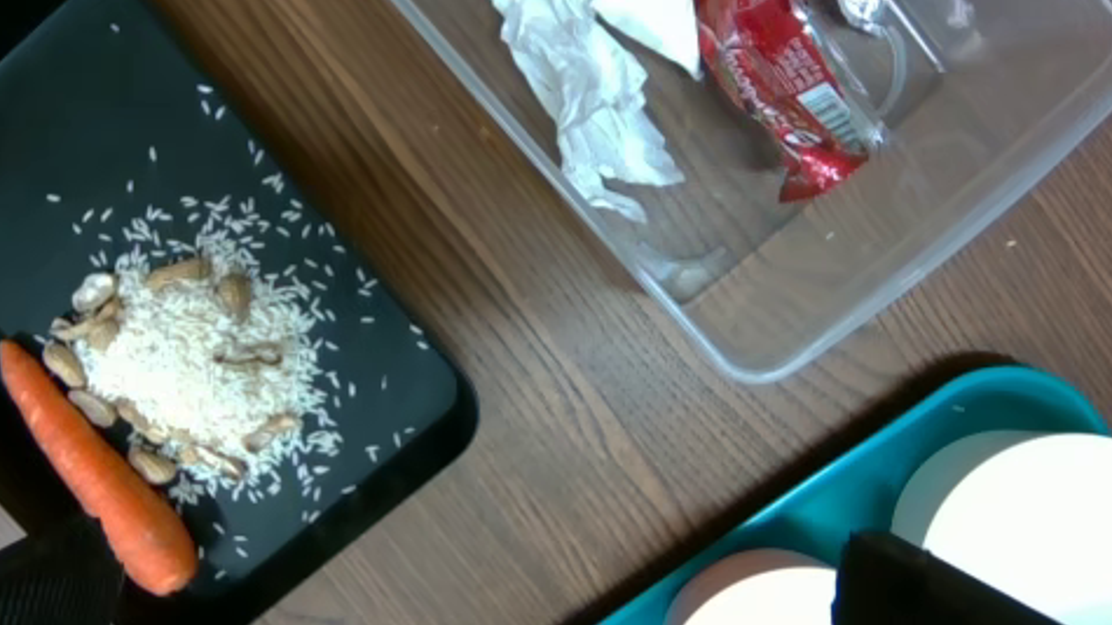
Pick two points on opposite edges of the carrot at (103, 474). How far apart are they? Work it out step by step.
Physical size: about 13.0 cm
Edge pixels: (12, 343), (180, 585)
Size in pixels = sqrt((180 - 12)^2 + (585 - 343)^2) = 295 px
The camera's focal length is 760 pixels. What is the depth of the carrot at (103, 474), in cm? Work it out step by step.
Depth = focal length * physical size / size in pixels = 760 * 13.0 / 295 = 33.5 cm
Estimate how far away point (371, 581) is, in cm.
35.9
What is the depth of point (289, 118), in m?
0.334
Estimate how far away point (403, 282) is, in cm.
34.2
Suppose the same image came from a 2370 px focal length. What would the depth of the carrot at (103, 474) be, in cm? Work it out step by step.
Depth = focal length * physical size / size in pixels = 2370 * 13.0 / 295 = 104.4 cm
